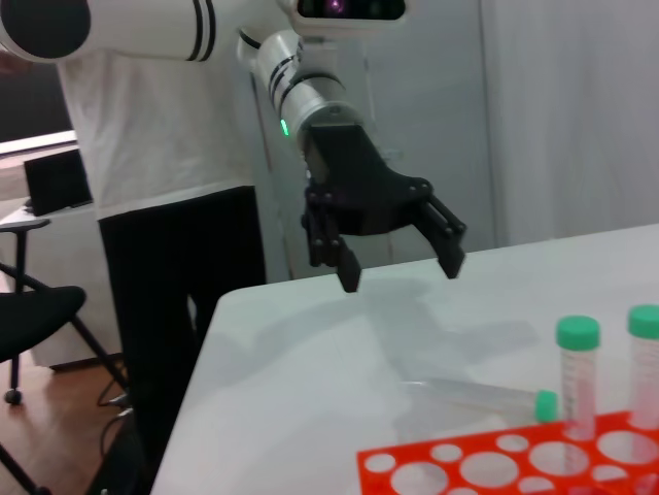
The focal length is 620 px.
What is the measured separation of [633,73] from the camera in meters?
1.054

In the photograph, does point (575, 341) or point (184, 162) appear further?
point (184, 162)

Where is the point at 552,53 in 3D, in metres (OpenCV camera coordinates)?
(0.447, -0.406, 1.303)

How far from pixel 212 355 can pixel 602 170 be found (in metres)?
0.913

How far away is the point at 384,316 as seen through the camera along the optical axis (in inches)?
26.32

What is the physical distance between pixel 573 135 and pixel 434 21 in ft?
1.881

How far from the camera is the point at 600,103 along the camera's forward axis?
3.850 feet

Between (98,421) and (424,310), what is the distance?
52.00 inches

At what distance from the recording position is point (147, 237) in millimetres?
1075

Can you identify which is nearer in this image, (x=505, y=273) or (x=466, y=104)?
(x=505, y=273)

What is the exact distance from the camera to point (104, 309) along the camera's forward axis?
6.776 feet

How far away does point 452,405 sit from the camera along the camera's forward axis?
0.495 m

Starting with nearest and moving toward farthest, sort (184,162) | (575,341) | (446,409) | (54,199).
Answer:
(575,341) < (446,409) < (184,162) < (54,199)

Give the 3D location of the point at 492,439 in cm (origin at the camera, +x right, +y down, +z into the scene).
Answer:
(8.7, 10.7, 35.1)

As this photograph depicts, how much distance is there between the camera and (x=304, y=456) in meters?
0.461

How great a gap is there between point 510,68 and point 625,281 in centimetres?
97.0

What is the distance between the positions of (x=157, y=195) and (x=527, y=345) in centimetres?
70.6

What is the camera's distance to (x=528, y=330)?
1.964 ft

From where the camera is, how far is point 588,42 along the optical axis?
1.164 meters

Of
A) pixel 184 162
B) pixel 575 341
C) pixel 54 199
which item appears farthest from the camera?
pixel 54 199

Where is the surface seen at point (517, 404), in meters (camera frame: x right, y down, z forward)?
(0.137, 0.118, 0.476)

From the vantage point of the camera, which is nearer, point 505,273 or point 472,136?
point 505,273

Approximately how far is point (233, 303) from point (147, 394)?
20.20 inches
